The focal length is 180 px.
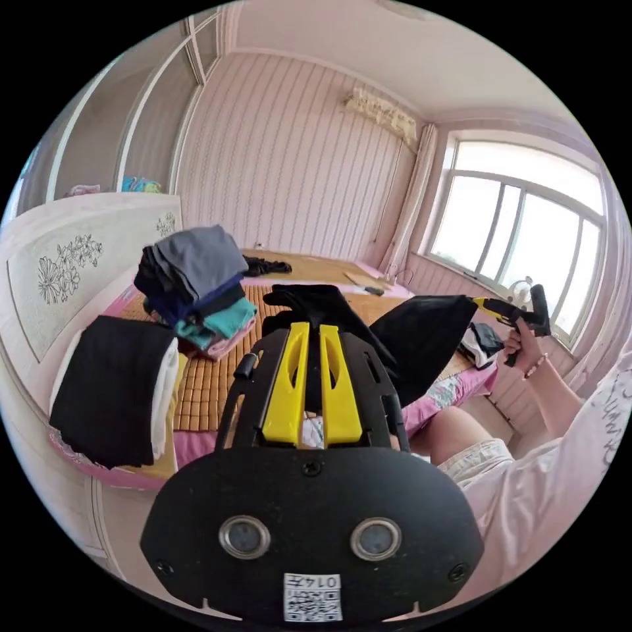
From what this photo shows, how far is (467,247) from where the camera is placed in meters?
1.75

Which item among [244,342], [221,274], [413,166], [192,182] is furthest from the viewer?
[413,166]

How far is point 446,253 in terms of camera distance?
80.45 inches

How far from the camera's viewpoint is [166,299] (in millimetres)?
394

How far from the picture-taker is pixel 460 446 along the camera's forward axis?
13.47 inches

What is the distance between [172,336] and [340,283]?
1.32 metres

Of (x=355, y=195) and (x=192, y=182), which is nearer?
(x=192, y=182)

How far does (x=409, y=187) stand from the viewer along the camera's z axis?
2076mm

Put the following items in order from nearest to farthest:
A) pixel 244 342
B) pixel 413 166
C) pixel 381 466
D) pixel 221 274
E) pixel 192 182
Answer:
pixel 381 466
pixel 221 274
pixel 244 342
pixel 192 182
pixel 413 166

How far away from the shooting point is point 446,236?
6.599 ft

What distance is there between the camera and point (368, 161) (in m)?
1.81

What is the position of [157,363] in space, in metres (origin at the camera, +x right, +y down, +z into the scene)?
(-0.320, 0.081, 0.278)

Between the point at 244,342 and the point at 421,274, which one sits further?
the point at 421,274

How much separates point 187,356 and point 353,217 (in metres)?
2.40

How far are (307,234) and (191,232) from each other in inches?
71.62

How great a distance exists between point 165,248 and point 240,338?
1.323ft

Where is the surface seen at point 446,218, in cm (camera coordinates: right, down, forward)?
(178.1, -144.4, 197.6)

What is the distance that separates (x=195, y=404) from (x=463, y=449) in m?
0.72

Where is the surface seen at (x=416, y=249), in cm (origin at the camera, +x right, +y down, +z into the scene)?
(137.4, -102.6, 226.7)

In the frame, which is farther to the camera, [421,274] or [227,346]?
[421,274]

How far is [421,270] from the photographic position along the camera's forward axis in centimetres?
223.6

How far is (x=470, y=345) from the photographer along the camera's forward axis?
0.87m

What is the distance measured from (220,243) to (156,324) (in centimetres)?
35.6
